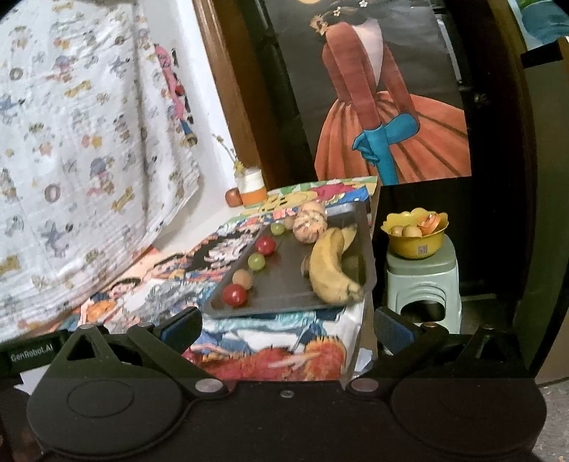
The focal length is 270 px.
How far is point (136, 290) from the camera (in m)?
0.44
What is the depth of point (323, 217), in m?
0.41
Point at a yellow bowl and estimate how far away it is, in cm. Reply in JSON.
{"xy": [409, 247], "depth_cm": 71.9}
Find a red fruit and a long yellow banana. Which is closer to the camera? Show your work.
Red fruit: at (234, 294), depth ~ 30.2 cm
Long yellow banana: at (333, 286), depth ~ 22.1 cm
Comparison: 22.1 < 30.2
Closer: long yellow banana
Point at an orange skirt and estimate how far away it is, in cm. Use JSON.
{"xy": [437, 153], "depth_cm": 79.4}
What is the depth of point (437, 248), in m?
0.71
